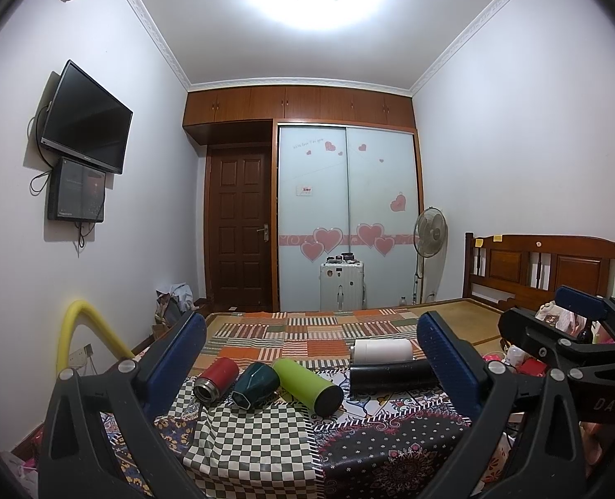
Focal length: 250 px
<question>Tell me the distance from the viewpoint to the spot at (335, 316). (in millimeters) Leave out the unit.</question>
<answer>1556</answer>
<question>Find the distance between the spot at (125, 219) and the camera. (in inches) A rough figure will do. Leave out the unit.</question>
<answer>56</answer>
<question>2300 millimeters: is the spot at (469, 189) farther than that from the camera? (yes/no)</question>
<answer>no</answer>
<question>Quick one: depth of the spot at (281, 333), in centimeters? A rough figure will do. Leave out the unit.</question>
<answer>128</answer>
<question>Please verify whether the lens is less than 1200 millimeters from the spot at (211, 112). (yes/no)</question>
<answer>no</answer>
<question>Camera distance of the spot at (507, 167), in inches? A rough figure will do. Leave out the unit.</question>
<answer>47</answer>
